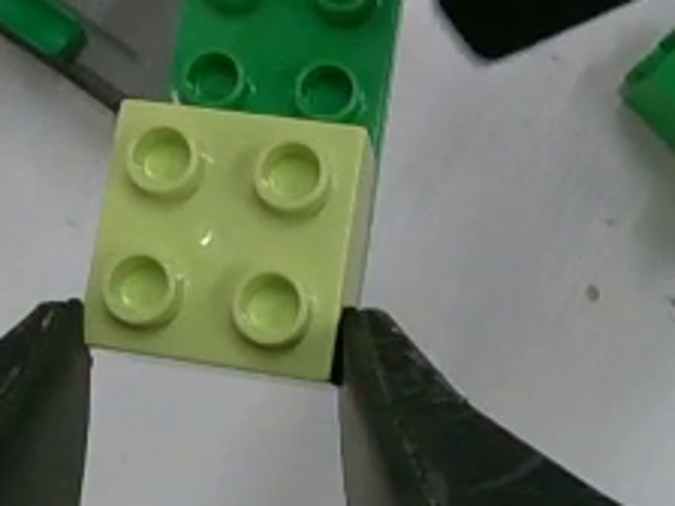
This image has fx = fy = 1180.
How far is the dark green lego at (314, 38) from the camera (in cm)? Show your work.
Real span ≈ 3.0 cm
Edges: (183, 18), (392, 50)
Apparent span = √((392 − 183)² + (50 − 18)²) = 211 px
Depth = focal length × real span / apparent span = 1180 × 3.0 / 211 = 16.8 cm
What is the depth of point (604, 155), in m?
0.392
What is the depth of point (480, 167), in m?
0.394
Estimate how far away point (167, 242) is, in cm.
14.4
